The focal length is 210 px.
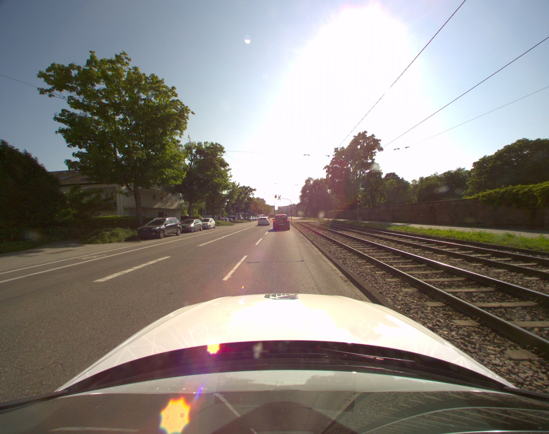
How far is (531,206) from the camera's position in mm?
11445

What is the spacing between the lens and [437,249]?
7822 millimetres

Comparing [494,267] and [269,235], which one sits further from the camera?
[269,235]

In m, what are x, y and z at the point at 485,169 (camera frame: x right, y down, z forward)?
(50.80, -11.10, 50.28)

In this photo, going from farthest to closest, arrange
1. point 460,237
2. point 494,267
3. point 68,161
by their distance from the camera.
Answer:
point 68,161 > point 460,237 > point 494,267

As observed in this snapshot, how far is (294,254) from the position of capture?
776cm

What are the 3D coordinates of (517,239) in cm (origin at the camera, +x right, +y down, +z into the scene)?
(907, 87, 779)

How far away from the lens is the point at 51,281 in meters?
4.98

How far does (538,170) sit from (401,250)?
60869 mm

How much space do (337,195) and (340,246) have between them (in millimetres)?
34189

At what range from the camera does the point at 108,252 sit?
10.5 meters

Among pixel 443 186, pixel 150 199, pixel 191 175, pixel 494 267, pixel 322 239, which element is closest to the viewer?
pixel 494 267

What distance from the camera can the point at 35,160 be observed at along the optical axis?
46.6 ft

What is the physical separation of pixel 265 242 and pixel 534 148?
73903 mm

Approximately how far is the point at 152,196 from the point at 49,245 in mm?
20602

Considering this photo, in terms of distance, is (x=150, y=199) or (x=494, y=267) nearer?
(x=494, y=267)

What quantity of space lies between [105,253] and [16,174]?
8968 millimetres

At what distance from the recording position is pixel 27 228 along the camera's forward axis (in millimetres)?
13261

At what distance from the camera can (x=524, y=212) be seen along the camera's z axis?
38.9ft

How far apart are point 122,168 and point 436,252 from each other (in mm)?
21867

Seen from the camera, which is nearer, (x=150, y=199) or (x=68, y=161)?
(x=68, y=161)

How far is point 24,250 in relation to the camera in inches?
448

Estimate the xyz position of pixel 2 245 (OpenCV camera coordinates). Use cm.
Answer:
(-1501, 160, 1115)
